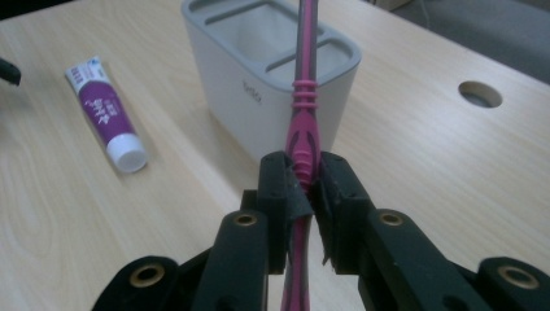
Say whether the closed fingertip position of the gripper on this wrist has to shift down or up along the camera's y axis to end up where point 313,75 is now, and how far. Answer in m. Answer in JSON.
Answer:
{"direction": "up", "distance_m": 0.034}

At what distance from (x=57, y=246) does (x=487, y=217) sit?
363mm

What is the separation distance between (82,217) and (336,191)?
0.246 m

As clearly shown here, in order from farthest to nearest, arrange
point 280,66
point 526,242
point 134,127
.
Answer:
point 134,127, point 526,242, point 280,66

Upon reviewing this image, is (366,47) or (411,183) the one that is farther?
(366,47)

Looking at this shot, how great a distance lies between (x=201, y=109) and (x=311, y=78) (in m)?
0.242

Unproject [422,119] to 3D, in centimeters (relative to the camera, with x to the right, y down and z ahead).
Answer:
(16.7, -4.0, 31.7)

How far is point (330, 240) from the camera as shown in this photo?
0.078m

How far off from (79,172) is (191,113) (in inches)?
4.78

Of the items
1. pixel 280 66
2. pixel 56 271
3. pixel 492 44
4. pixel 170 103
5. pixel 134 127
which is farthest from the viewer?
pixel 492 44

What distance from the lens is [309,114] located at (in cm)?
9.5

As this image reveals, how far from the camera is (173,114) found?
311 millimetres

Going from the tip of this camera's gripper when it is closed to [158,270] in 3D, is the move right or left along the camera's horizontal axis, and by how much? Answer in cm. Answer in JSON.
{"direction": "left", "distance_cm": 3.3}

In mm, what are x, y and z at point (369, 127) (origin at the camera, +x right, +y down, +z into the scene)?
(103, -30, 308)

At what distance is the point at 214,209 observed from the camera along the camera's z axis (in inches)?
9.69

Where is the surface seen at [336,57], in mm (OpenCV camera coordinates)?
(45, -71, 204)

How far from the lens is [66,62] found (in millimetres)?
362

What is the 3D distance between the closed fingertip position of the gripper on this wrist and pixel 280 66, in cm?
10.3

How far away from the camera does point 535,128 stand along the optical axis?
1.028 feet

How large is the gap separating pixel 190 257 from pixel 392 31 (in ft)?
1.373

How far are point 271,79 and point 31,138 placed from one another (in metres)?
0.275

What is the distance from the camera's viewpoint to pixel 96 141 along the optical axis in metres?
0.286

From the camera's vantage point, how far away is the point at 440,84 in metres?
0.354

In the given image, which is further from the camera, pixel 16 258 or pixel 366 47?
pixel 366 47

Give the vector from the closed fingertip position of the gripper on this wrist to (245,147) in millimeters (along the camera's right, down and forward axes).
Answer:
(-36, -14, 159)

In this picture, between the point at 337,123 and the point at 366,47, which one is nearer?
the point at 337,123

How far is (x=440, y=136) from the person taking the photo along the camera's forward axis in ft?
0.992
